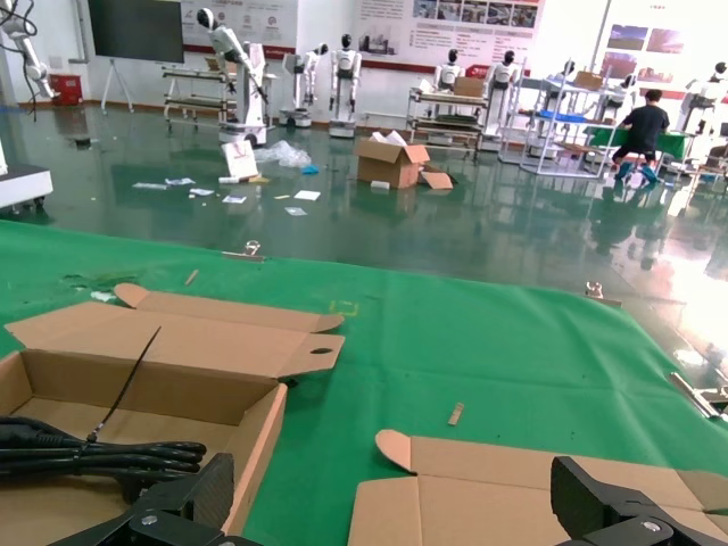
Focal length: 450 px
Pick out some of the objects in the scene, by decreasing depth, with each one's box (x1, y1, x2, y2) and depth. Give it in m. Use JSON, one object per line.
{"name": "white humanoid robot", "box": [280, 43, 329, 127], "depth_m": 5.299}
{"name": "white humanoid robot", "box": [329, 34, 362, 138], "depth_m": 5.176}
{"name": "red box", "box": [49, 74, 83, 106], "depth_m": 5.162}
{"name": "black display screen", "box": [89, 0, 184, 63], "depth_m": 5.022}
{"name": "white humanoid robot", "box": [485, 50, 520, 136], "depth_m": 4.874}
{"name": "white humanoid robot", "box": [197, 8, 267, 146], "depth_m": 4.859}
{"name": "clear plastic bag", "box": [255, 141, 312, 168], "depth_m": 4.489}
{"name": "white humanoid robot", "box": [677, 63, 728, 134], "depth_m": 4.415}
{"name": "open cardboard box", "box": [355, 138, 430, 189], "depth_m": 3.828}
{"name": "small cardboard scrap", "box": [222, 141, 259, 179], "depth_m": 3.724}
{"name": "white humanoid robot", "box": [0, 0, 56, 210], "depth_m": 2.428}
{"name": "open cardboard box", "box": [0, 284, 344, 546], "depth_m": 0.388}
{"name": "open cardboard box", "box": [348, 430, 728, 546], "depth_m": 0.349}
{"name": "black cable bundle", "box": [0, 329, 206, 502], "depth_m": 0.320}

